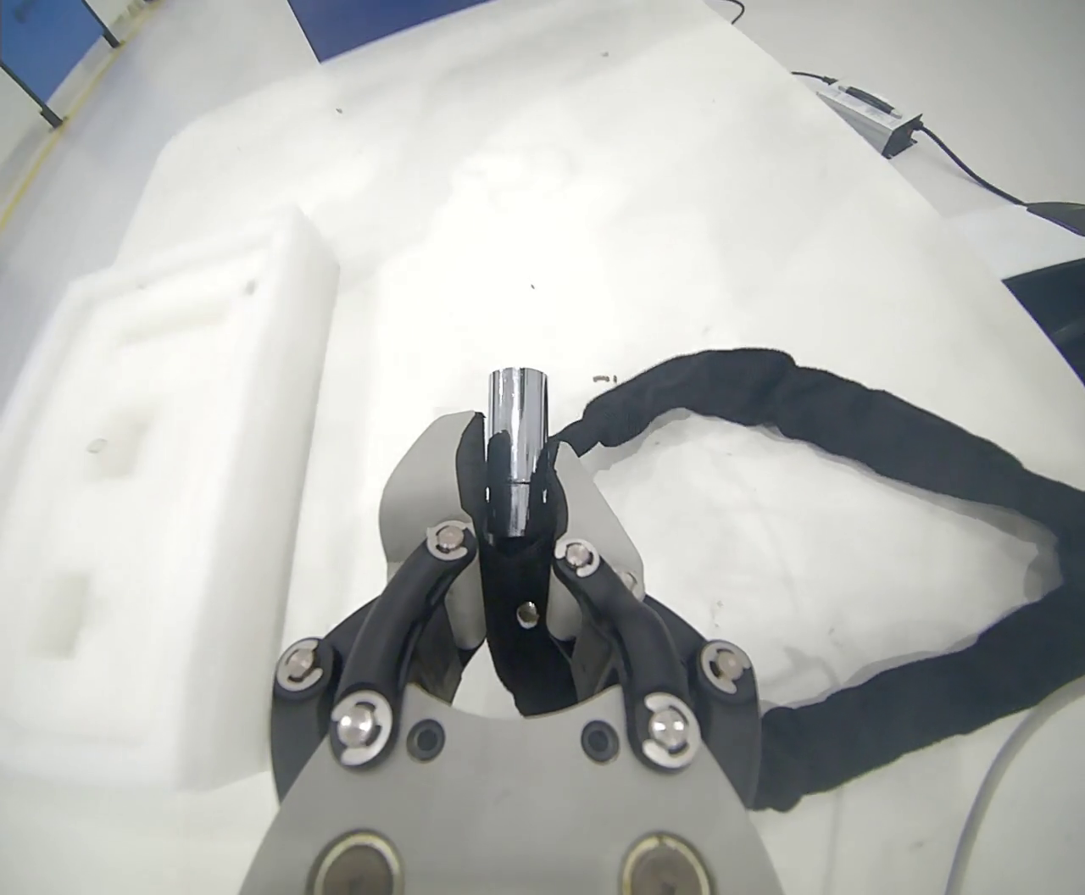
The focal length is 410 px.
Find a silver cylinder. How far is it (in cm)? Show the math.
Location: (518, 390)
Endpoints: (486, 451), (541, 453)
Size in the image = √((541 - 486)² + (453 - 451)²) = 55 px
Actual size ≈ 1.6 cm
Depth = focal length × actual size / size in the image = 410 × 1.6 / 55 = 11.9 cm
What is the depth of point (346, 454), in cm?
21.7
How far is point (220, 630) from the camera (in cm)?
15.8
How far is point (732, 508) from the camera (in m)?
0.167
